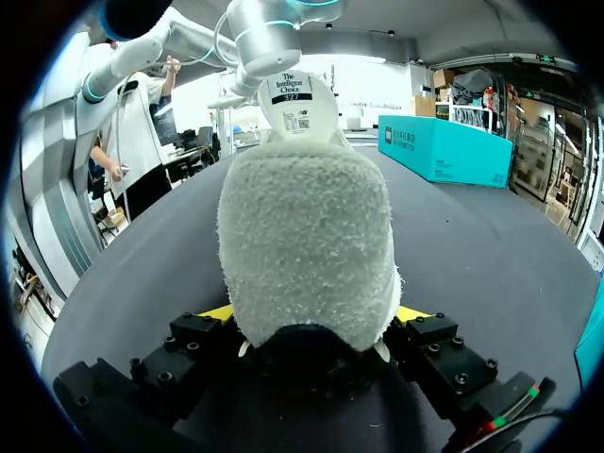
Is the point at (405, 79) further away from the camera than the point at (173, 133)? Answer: yes
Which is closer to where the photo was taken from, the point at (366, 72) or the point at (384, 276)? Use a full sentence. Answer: Measured from the camera, the closer of the point at (366, 72) and the point at (384, 276) is the point at (384, 276).
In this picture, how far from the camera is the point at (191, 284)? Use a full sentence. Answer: The depth at the point at (191, 284) is 159 mm.
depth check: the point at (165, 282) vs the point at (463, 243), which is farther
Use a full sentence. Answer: Comparing how far the point at (165, 282) and the point at (463, 243) are from the camera, the farther is the point at (463, 243).
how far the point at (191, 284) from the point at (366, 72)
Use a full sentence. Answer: The point at (191, 284) and the point at (366, 72) are 5025 mm apart.
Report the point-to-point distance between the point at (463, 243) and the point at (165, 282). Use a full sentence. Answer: The straight-line distance between the point at (463, 243) and the point at (165, 282) is 334 mm.
